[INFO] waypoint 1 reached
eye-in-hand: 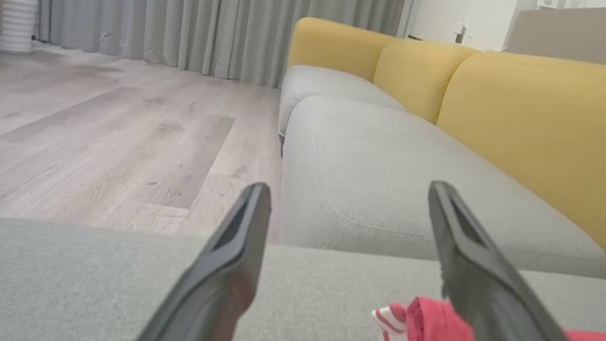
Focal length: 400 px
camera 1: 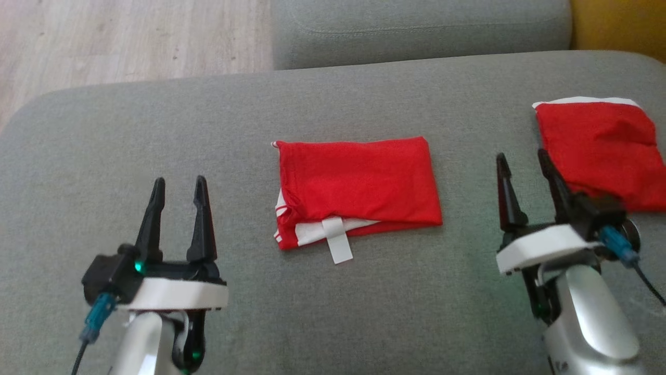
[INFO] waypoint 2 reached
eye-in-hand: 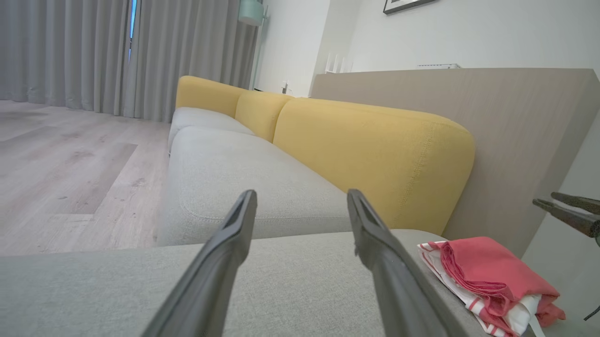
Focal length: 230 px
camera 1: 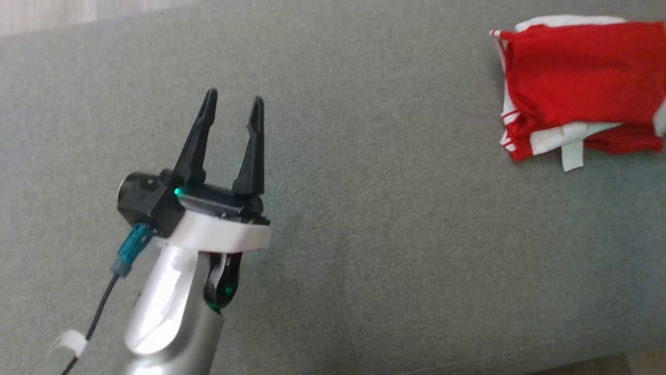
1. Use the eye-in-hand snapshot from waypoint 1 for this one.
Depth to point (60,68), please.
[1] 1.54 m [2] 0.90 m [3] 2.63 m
[3] 2.63 m
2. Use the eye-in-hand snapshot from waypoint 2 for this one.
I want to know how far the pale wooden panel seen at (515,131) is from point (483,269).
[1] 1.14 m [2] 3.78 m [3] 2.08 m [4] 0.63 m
[4] 0.63 m
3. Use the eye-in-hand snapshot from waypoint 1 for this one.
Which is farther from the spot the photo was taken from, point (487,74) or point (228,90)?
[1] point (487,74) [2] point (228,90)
[2] point (228,90)
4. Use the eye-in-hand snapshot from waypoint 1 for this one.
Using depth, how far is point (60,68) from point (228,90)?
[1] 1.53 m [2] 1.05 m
[2] 1.05 m
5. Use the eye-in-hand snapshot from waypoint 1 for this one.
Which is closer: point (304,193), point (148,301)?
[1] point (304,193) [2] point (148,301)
[2] point (148,301)
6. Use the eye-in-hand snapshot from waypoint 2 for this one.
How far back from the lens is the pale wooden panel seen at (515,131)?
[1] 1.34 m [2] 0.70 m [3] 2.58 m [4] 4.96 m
[2] 0.70 m
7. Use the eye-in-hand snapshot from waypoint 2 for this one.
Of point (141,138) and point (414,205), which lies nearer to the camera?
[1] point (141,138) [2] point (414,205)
[2] point (414,205)
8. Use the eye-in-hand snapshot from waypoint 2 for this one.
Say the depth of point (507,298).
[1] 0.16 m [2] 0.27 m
[2] 0.27 m
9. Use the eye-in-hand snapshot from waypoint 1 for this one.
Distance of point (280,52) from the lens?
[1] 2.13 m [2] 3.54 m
[2] 3.54 m
